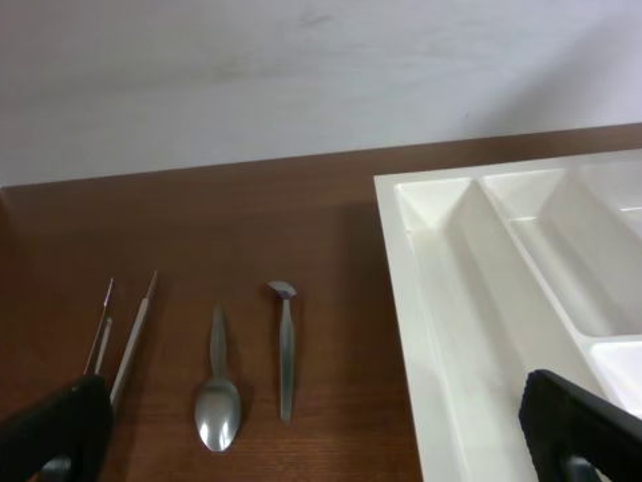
Question: If the camera panned left, would the spoon located at <216, 410>'s distance from the centre of the view grow?
Answer: No

Question: Suppose the spoon located at <216, 410> were carried across to the other side of the gripper. Would the gripper then be to the left of it, as the camera sees it?
Answer: Yes

